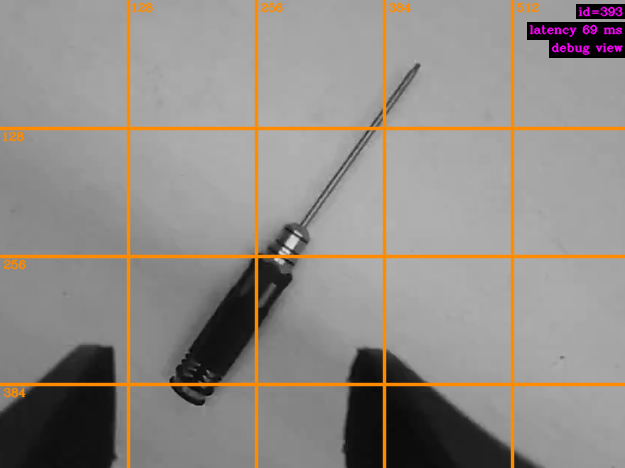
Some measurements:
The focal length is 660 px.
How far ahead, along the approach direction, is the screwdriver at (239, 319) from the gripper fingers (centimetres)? About 14cm
